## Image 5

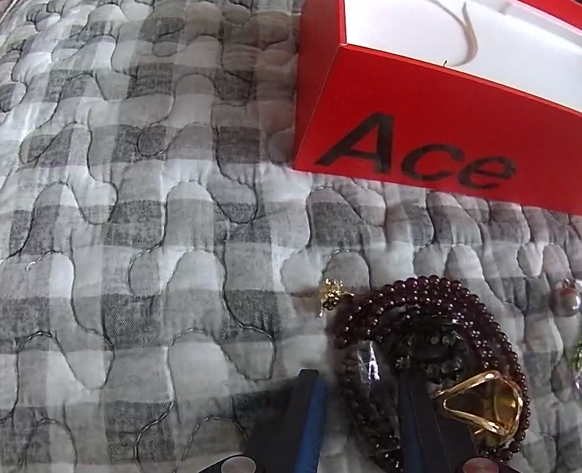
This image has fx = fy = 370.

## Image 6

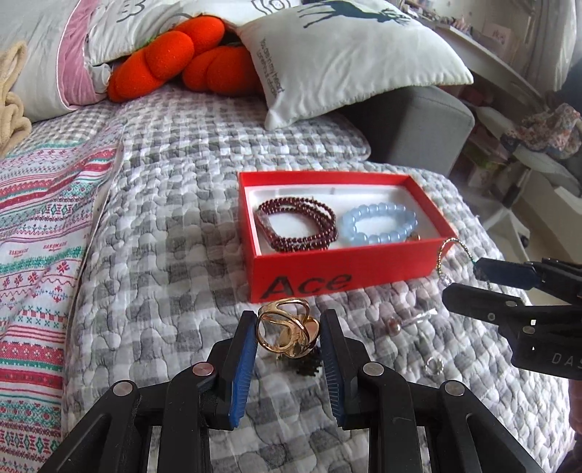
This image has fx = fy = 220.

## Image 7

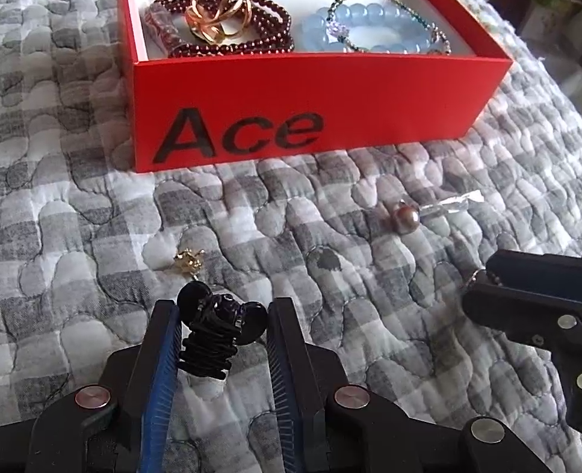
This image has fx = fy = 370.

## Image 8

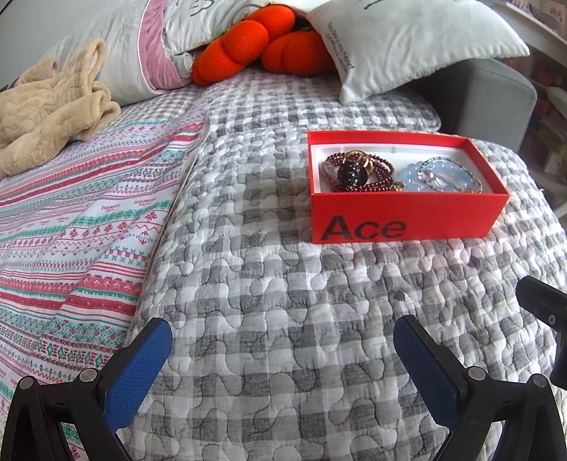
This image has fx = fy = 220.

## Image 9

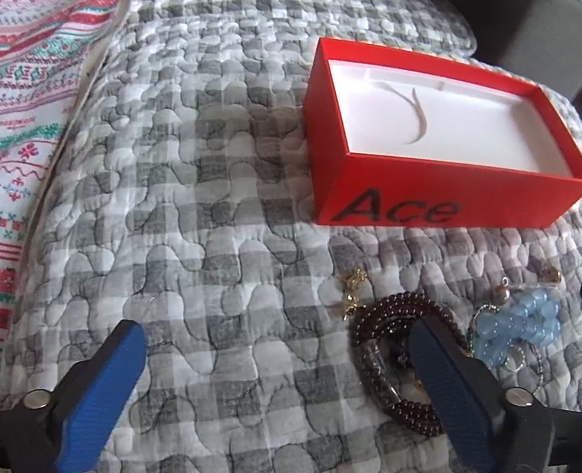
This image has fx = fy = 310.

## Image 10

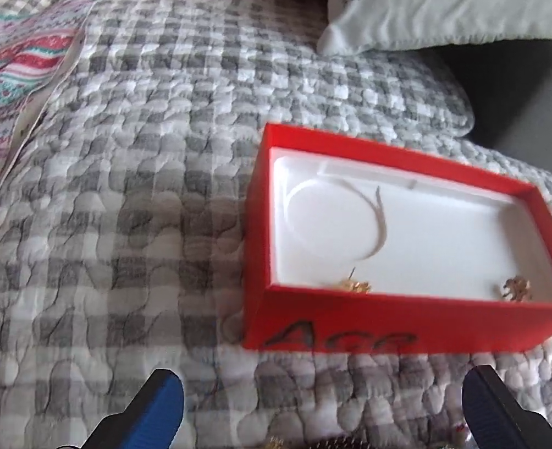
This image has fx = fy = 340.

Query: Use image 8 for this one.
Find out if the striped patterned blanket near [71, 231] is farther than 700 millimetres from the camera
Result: Nope.
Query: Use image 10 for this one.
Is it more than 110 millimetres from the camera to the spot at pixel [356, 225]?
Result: Yep.
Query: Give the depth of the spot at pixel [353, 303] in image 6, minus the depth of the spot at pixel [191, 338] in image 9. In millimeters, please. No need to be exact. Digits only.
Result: 60
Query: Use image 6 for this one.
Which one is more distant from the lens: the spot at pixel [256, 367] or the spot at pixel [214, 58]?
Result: spot at pixel [214, 58]
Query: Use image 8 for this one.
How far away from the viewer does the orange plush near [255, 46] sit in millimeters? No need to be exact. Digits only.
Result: 541
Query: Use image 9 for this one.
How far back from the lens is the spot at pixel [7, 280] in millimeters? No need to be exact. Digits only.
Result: 197
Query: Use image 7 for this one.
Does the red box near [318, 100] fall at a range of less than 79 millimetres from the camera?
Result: Nope.
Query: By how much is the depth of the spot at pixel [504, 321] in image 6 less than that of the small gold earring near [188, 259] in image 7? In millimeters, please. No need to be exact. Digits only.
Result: 53
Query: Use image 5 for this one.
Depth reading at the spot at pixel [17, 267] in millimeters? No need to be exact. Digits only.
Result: 118
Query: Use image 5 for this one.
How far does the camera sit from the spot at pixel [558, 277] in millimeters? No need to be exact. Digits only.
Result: 156
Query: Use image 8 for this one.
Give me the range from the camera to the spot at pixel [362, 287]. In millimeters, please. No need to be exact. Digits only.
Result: 192
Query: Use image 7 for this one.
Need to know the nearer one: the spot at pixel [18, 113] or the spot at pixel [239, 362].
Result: spot at pixel [239, 362]
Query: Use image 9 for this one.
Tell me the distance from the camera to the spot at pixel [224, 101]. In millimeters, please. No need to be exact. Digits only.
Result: 228
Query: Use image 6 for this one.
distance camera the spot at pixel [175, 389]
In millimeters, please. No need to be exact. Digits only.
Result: 64
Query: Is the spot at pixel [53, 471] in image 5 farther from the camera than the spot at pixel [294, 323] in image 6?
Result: Nope.
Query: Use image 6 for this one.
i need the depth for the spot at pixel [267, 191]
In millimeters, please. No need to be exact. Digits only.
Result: 230
